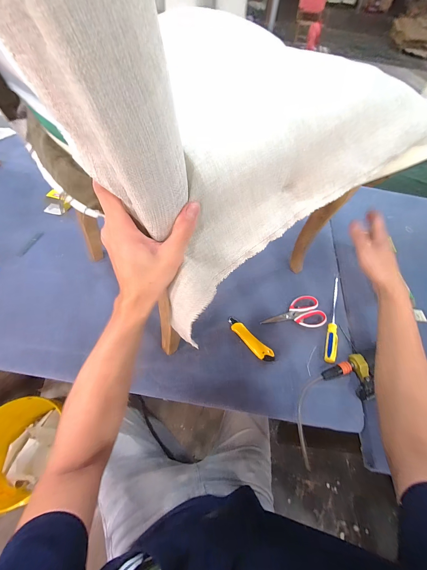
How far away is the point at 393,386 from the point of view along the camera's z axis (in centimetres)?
36.7

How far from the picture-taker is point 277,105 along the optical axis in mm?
316

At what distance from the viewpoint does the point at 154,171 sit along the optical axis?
19.3 centimetres

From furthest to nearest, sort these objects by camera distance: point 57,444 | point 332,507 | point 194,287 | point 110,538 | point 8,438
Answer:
point 332,507
point 8,438
point 110,538
point 57,444
point 194,287

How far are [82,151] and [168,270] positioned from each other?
0.129 meters

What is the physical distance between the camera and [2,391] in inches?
46.99

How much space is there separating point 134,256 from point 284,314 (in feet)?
1.811

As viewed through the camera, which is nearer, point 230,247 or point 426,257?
point 230,247

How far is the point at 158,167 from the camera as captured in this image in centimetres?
19.3

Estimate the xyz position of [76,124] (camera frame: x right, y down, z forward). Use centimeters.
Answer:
(-10.0, -11.7, 16.9)

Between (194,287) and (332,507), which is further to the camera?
(332,507)

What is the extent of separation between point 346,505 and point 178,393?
3.733 ft

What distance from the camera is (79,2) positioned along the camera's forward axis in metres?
0.110

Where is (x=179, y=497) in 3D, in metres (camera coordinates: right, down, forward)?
(-0.071, 0.446, 0.488)

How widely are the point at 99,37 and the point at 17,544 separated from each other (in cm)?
41.3

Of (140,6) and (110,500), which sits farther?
(110,500)

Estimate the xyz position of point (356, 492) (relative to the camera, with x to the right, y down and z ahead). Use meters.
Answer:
(0.663, 0.958, 1.075)

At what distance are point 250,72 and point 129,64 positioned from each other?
13.86 inches

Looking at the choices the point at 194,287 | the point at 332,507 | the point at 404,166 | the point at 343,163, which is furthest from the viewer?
the point at 332,507

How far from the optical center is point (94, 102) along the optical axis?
0.141 metres

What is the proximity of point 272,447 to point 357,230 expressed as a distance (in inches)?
44.98

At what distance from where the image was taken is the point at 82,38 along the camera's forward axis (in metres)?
0.118

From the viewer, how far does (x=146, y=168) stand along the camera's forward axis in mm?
187
